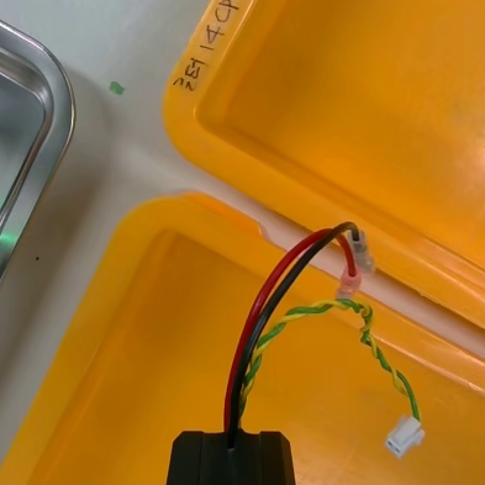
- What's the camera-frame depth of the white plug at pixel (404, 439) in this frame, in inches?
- Approximately 11in
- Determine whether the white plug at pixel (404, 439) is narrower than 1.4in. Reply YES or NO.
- YES
